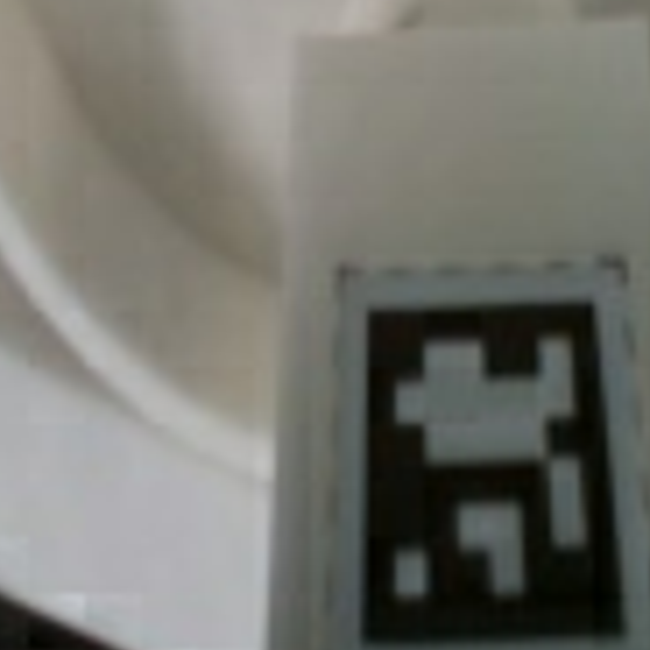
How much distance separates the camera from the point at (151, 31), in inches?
5.6 in
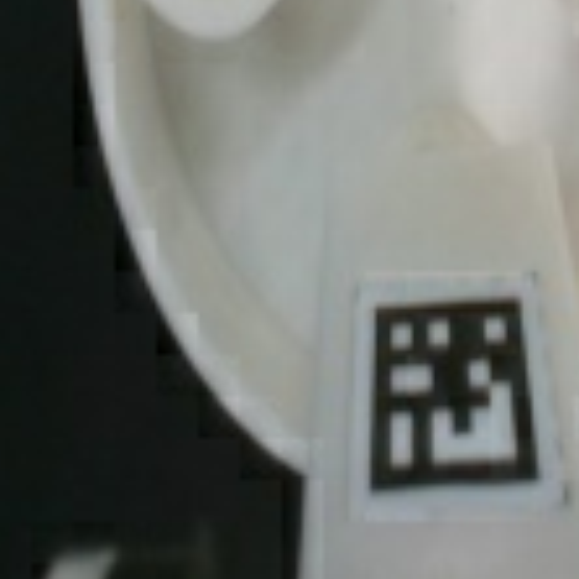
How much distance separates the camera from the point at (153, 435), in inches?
7.2 in
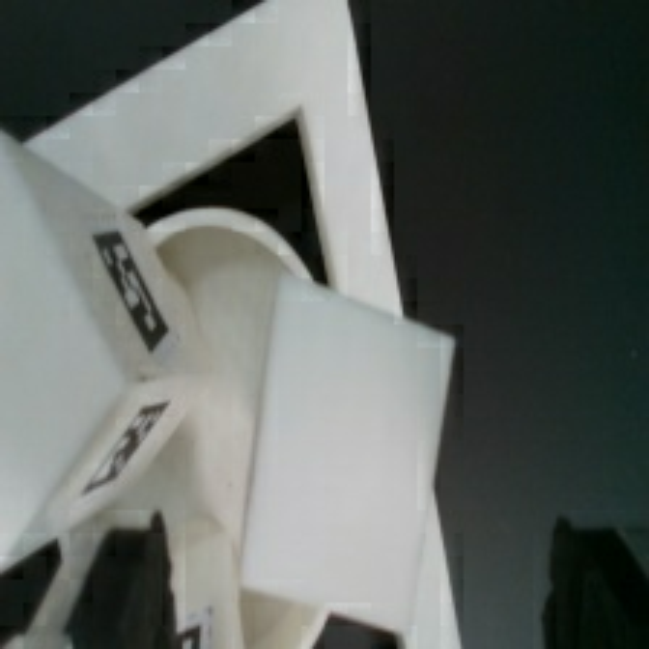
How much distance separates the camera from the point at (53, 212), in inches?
3.6 in
